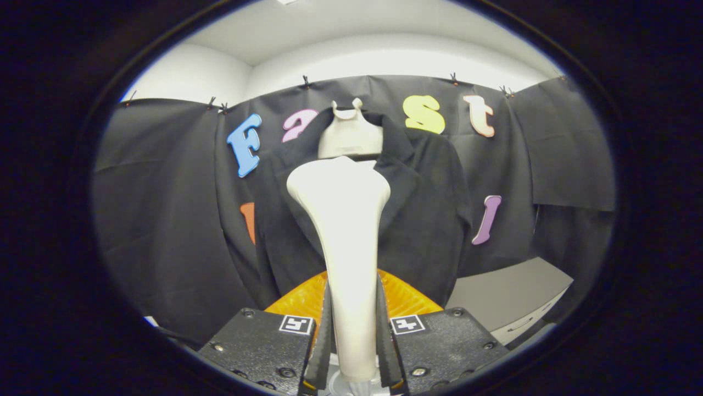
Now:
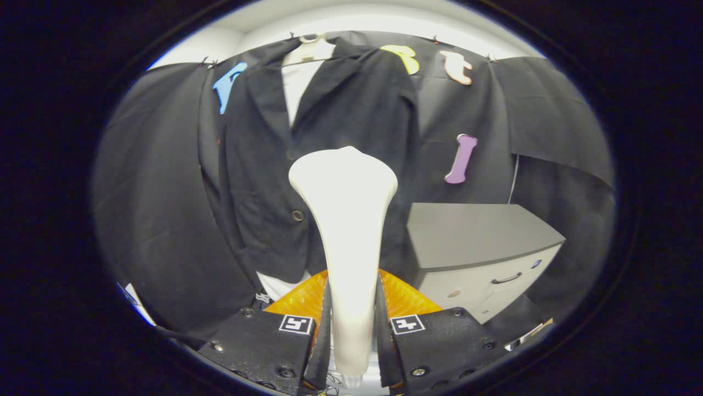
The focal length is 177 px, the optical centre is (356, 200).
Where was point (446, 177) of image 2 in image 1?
[473, 240]
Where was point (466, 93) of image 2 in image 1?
[490, 147]
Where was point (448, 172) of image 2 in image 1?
[476, 235]
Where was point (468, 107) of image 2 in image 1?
[493, 164]
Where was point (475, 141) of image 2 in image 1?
[500, 198]
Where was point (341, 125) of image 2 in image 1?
[404, 257]
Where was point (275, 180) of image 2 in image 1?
hidden
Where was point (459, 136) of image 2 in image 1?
[486, 199]
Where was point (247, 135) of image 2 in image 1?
[294, 259]
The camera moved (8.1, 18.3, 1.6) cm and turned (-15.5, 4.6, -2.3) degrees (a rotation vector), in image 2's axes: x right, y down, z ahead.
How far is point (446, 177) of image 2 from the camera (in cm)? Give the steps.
Same point in image 1: (473, 240)
Lens distortion: too large to triangulate
Estimated depth ≈ 81.1 cm
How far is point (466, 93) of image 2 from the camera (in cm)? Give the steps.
Same point in image 1: (490, 147)
Lens distortion: too large to triangulate
Estimated depth ≈ 60.5 cm
